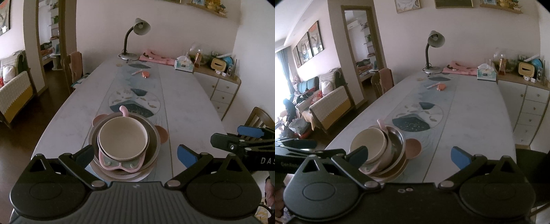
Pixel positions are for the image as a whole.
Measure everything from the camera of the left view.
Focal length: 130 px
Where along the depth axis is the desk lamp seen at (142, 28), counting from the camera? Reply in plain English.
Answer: Its depth is about 90.2 centimeters.
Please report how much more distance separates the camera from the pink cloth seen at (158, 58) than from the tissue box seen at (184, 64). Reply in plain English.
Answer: 24.4 centimeters.
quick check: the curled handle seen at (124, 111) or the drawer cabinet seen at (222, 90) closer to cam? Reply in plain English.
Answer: Pretty sure it's the curled handle.
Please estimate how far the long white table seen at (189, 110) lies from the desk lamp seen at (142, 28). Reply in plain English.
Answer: About 78.8 centimeters.
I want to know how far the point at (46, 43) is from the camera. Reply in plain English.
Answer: About 283.5 centimeters from the camera.
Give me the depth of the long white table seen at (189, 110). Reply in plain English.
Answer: Depth: 60.5 centimeters.
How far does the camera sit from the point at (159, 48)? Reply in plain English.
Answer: Roughly 127.5 centimeters from the viewpoint.
